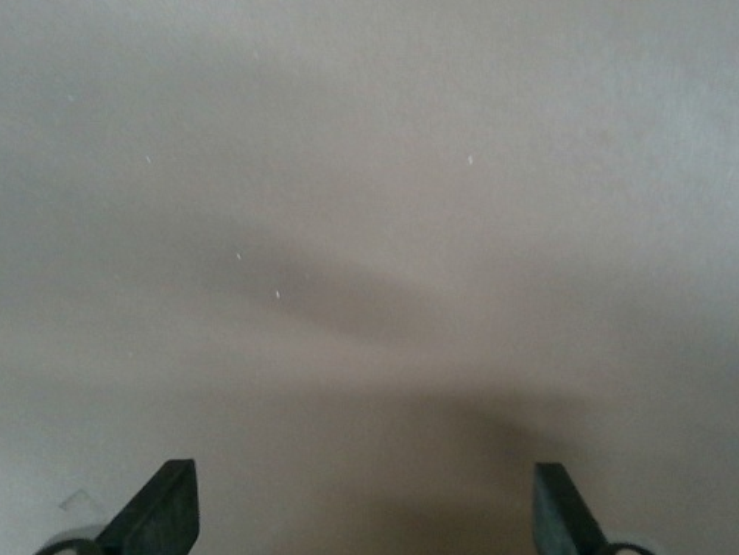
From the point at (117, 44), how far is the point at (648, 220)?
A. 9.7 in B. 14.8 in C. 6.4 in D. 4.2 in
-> A
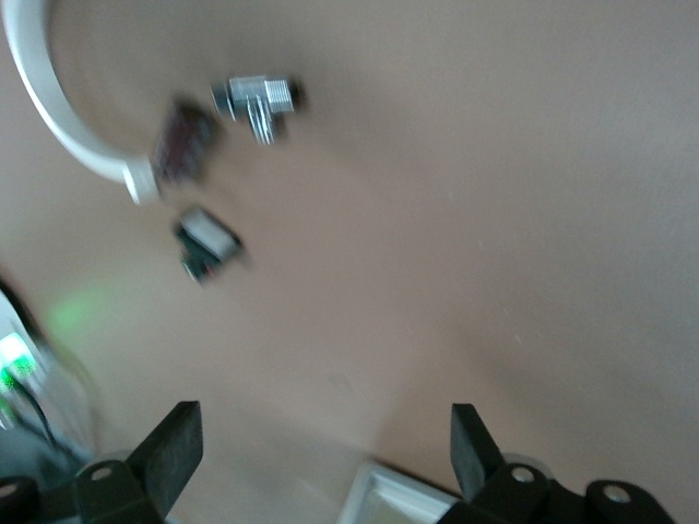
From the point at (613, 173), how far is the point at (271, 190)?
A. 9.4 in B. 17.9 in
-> A
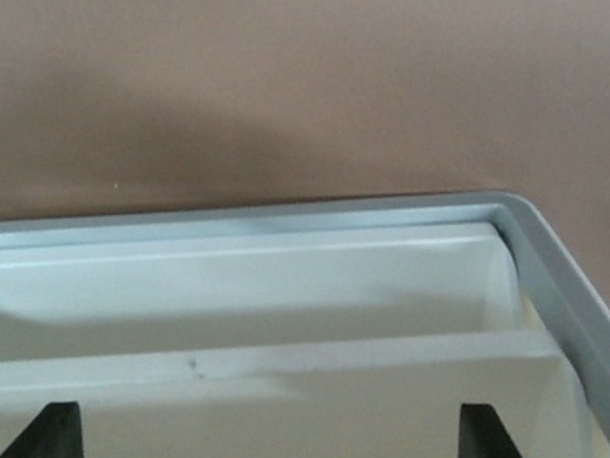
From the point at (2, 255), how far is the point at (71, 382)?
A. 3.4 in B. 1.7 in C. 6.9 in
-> A
